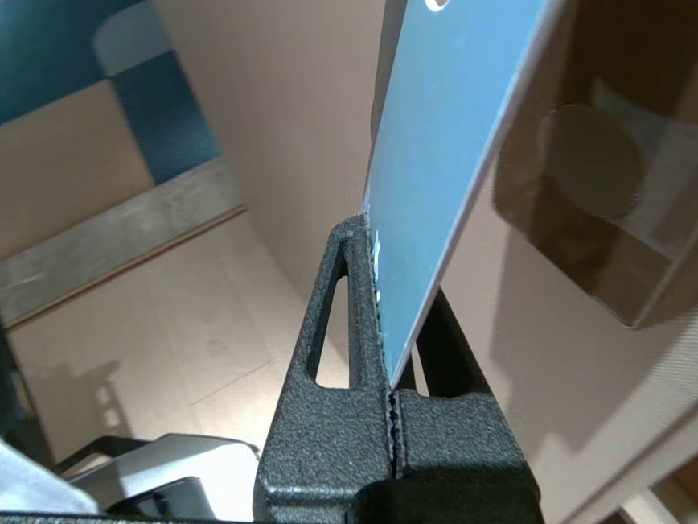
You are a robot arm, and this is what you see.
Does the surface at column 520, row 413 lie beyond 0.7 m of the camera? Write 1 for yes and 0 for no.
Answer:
0
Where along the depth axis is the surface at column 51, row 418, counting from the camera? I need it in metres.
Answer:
1.079 m
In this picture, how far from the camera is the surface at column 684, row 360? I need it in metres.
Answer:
0.182 m
